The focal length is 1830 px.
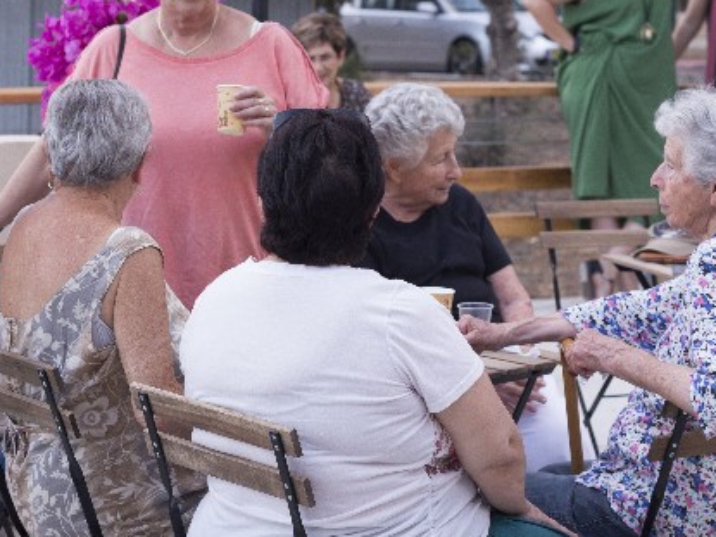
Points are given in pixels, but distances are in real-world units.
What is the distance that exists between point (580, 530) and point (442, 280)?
1.06 meters

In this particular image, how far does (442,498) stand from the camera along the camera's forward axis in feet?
10.3

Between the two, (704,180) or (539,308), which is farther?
(539,308)

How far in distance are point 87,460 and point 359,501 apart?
770 mm

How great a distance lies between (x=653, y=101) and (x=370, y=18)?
18439 mm

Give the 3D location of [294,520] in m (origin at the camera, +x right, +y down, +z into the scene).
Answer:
(-0.10, 0.41, 2.99)

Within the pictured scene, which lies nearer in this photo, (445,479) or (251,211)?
(445,479)

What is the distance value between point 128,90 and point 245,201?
0.71 meters

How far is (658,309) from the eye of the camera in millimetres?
3708

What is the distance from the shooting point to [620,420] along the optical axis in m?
3.69

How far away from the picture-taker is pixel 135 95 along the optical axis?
3.70m

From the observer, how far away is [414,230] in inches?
180

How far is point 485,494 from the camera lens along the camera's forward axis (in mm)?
3198

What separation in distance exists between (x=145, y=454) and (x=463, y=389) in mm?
879

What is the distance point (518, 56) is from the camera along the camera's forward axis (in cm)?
2380

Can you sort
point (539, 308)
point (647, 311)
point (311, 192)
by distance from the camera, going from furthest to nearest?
1. point (539, 308)
2. point (647, 311)
3. point (311, 192)

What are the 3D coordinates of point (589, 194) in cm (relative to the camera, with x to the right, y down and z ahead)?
(94, -30, 744)

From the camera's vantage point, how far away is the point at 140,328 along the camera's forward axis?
355 cm

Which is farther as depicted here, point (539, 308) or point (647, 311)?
point (539, 308)

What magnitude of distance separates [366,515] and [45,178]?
1.60 metres

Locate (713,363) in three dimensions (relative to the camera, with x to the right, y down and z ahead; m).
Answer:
(0.65, 0.17, 3.36)

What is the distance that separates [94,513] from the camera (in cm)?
352

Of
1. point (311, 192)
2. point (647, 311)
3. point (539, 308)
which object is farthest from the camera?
point (539, 308)
